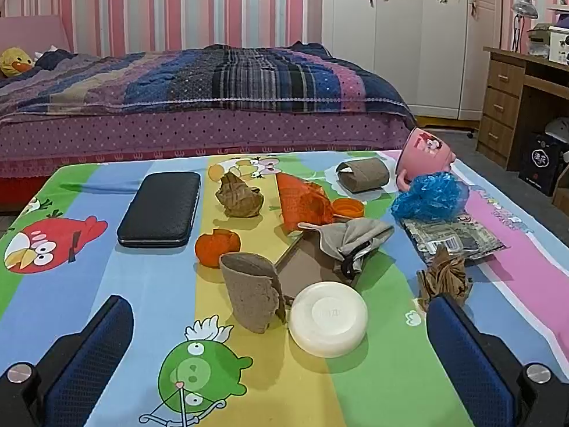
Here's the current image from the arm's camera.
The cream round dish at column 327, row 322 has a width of 5.8 cm.
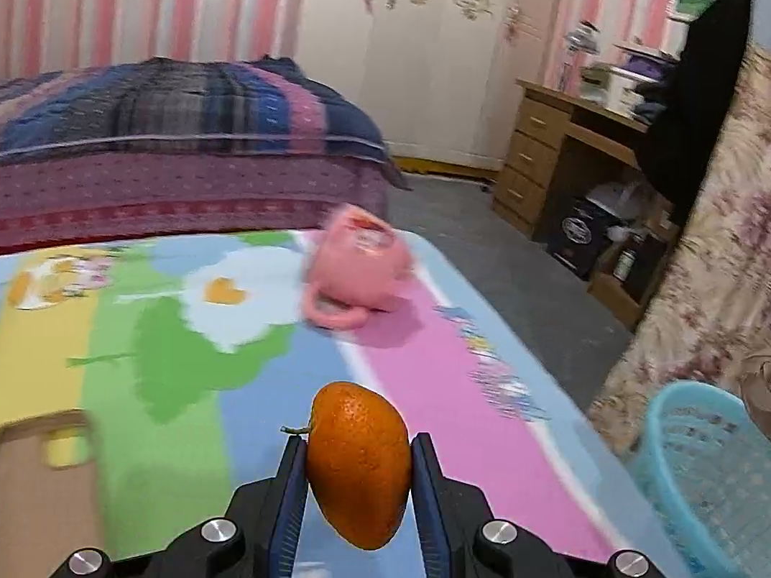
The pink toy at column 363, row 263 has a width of 7.4 cm.
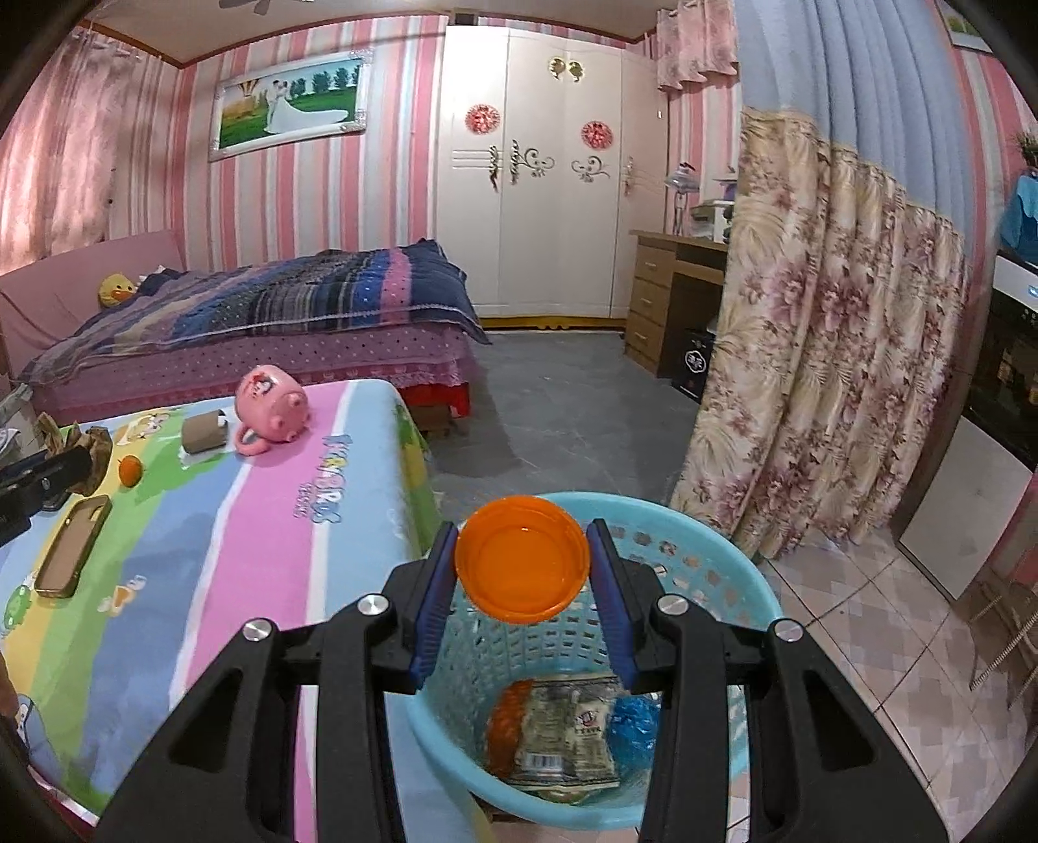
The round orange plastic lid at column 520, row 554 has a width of 3.9 cm.
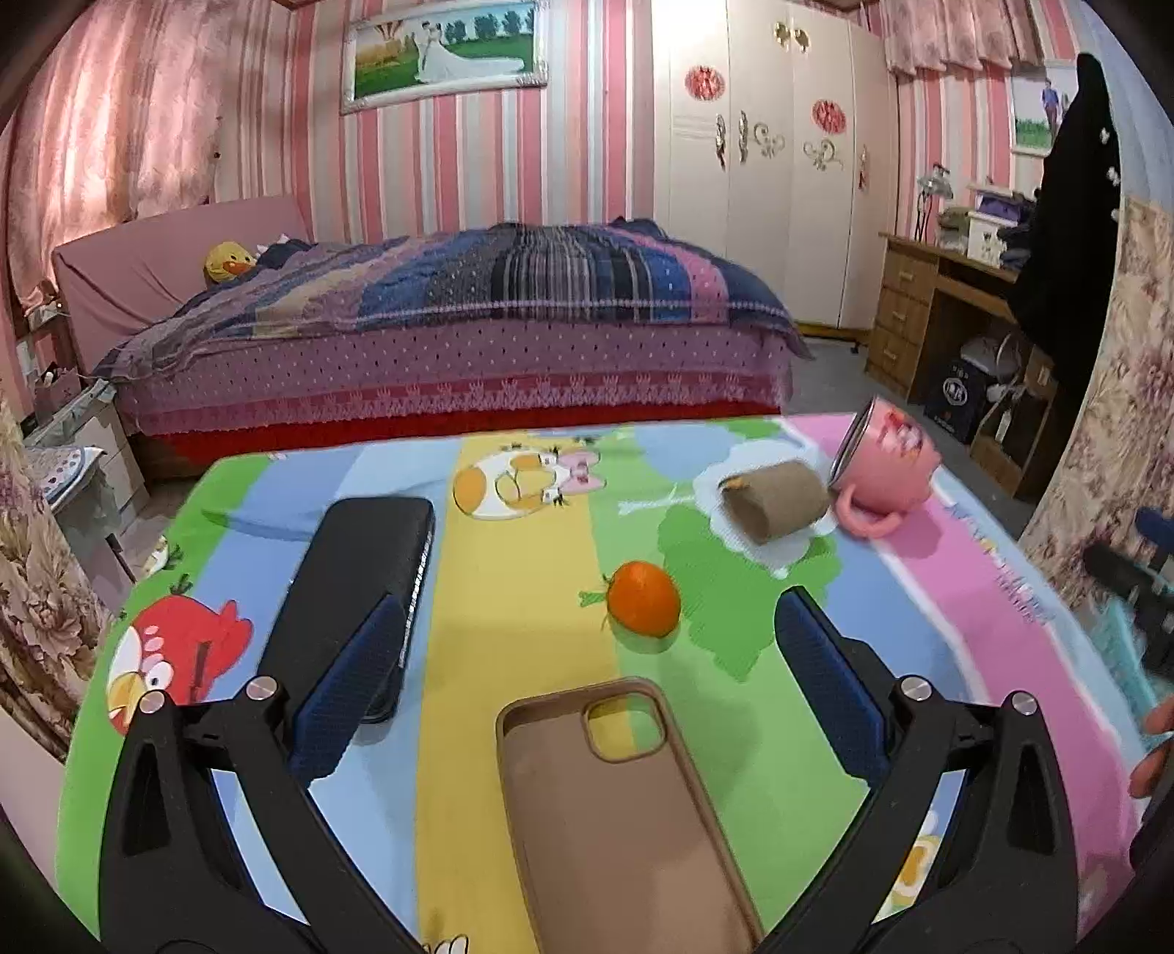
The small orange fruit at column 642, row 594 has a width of 3.8 cm.
